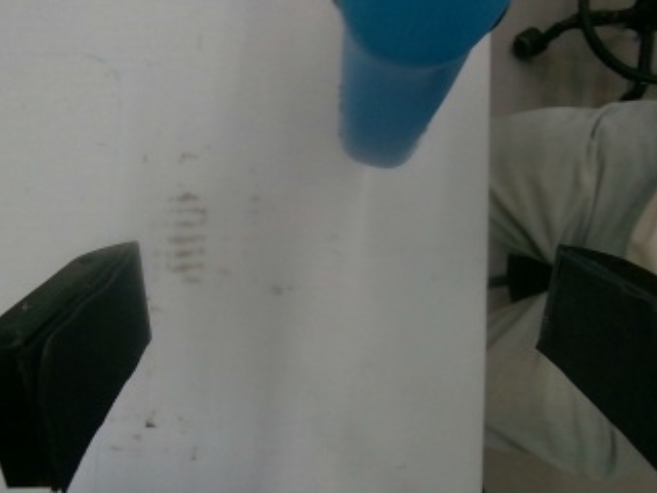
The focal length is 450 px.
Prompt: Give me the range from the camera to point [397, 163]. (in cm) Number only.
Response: 25.4

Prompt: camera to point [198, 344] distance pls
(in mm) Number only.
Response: 344

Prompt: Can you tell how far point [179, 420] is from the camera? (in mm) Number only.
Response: 339

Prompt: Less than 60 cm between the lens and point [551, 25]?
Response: No.

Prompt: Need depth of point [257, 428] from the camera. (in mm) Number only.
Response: 341

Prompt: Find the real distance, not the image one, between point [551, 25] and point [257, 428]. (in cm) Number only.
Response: 103.6

